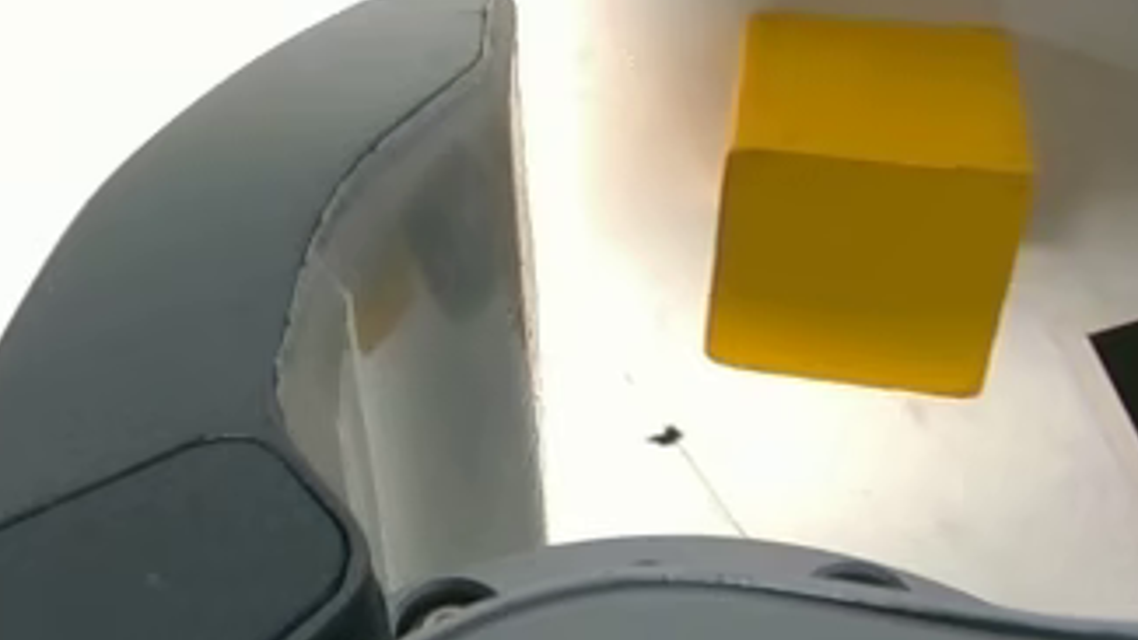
Sweeping sideways from the photo's centre, which direction gets you to the edge without ever passing the yellow cube at (x=877, y=162), left or right? Answer: left
If you covered the right half of this photo with your hand, would most of the yellow cube at (x=877, y=162) still be visible? Answer: no
